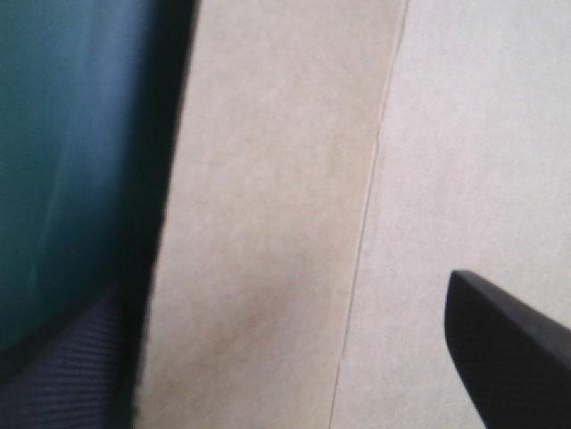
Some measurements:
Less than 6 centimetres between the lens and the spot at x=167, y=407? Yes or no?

no

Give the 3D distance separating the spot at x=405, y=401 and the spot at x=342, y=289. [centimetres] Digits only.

7.4

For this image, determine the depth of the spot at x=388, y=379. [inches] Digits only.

8.1

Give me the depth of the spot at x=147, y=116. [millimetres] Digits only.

141

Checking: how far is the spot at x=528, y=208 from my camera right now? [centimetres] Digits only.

23.2

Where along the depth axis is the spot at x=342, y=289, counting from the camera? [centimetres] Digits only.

18.4

